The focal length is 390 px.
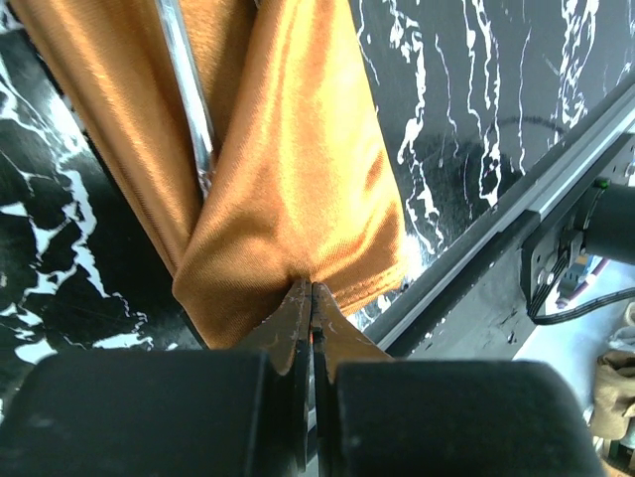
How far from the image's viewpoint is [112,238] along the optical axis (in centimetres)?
10.9

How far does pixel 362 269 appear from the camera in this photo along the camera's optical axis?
144 mm

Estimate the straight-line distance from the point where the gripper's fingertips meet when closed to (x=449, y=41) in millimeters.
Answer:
130

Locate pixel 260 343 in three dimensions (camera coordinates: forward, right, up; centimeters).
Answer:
(8.7, -1.3, -2.3)

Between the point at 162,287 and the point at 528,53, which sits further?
the point at 528,53

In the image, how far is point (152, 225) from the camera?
10.9 cm

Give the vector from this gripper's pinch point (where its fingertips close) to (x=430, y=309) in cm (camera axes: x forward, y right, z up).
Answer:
(9.8, 7.3, -2.4)

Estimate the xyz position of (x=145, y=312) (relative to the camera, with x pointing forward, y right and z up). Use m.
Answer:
(0.121, -0.055, -0.022)

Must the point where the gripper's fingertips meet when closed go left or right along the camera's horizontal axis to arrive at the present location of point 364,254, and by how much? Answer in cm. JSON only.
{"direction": "right", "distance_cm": 1.9}

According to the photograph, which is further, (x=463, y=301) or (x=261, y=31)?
(x=463, y=301)

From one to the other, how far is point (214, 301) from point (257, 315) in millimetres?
17

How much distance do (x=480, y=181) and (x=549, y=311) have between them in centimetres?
18.9

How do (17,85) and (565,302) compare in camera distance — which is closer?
(17,85)

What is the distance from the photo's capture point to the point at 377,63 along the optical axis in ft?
0.501

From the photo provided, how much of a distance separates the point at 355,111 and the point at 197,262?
0.230ft

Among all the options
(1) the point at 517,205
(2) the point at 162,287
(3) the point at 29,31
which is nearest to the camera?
(3) the point at 29,31

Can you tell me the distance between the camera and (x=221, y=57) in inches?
4.13

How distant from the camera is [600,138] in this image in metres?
0.339

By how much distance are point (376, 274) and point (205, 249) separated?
0.066m

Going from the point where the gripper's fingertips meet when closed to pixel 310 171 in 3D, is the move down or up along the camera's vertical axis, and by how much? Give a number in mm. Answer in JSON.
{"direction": "up", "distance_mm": 42}

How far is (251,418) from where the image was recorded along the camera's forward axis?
3.4cm

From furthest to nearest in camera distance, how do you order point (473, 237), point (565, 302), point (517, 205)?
point (565, 302), point (517, 205), point (473, 237)

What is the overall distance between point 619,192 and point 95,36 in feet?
1.198

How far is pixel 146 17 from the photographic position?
0.092 metres

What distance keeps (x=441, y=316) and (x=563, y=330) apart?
0.260 meters

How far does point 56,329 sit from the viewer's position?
107 mm

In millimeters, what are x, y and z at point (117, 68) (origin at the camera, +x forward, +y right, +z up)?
(90, -47, 41)
